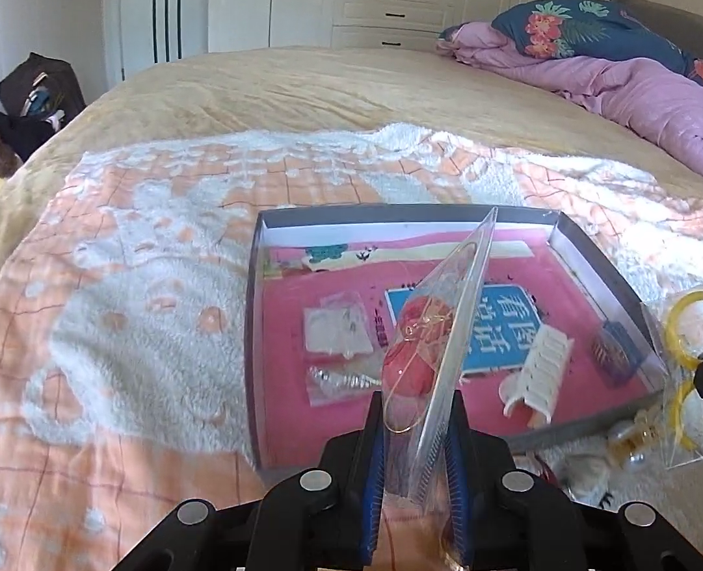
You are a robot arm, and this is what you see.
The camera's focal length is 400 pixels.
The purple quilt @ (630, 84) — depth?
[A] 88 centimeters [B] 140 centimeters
[A]
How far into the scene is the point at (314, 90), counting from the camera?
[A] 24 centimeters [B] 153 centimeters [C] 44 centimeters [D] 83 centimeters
[D]
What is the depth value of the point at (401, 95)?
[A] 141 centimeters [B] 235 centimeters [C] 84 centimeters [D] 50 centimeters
[C]
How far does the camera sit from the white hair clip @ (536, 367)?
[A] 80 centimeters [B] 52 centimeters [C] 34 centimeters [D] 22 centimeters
[D]
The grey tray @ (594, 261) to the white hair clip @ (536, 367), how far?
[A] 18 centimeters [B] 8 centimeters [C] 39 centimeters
[A]
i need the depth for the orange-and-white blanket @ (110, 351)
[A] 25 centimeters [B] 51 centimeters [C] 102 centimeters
[A]
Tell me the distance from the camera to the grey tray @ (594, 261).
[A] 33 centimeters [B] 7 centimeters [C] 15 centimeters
[A]
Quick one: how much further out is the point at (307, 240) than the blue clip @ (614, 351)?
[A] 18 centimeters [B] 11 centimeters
[B]
